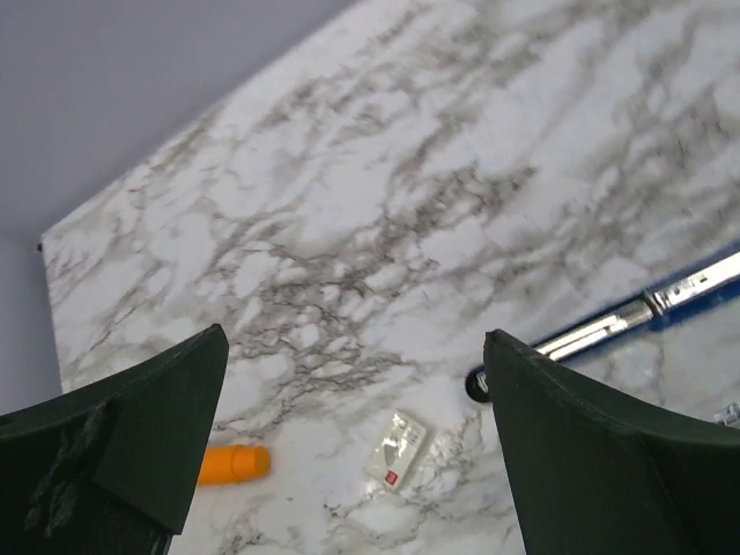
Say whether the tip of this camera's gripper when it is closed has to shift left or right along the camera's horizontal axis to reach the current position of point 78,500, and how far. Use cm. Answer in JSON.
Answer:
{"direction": "left", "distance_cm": 4.2}

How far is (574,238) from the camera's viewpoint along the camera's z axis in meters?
0.369

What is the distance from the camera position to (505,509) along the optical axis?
0.322 m

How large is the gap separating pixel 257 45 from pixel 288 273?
30.0 cm

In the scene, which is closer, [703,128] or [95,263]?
[703,128]

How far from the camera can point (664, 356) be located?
12.58 inches

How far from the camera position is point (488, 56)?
1.503ft

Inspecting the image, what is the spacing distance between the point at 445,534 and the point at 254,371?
0.218 m

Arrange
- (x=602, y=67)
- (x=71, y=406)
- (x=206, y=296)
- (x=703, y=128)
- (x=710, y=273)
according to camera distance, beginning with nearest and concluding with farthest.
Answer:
1. (x=71, y=406)
2. (x=710, y=273)
3. (x=703, y=128)
4. (x=602, y=67)
5. (x=206, y=296)

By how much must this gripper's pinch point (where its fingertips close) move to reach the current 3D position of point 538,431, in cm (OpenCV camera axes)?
(4.4, 1.5, -4.8)

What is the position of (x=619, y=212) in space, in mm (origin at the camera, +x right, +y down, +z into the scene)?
(199, -57, 363)

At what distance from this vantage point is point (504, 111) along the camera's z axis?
0.430m

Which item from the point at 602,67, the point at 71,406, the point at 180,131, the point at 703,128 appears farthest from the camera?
the point at 180,131

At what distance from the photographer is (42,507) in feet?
0.216

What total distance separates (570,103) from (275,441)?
404 millimetres

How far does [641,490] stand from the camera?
0.208ft

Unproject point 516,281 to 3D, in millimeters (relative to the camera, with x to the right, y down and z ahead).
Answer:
(118, -1, 373)

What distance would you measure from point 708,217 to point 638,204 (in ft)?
0.157

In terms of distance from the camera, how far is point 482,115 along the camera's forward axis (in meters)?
0.438

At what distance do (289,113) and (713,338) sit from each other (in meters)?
0.464

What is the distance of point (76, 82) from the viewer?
0.496 metres

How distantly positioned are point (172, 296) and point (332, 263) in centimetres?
19.2

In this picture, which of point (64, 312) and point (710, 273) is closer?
point (710, 273)

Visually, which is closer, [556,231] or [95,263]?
[556,231]

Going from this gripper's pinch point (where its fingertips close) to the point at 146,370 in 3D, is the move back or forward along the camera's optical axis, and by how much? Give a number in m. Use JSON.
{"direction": "back", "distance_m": 0.046}

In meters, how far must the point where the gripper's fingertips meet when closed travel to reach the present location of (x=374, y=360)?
0.249

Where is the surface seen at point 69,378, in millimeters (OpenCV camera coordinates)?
(-344, 109, 509)
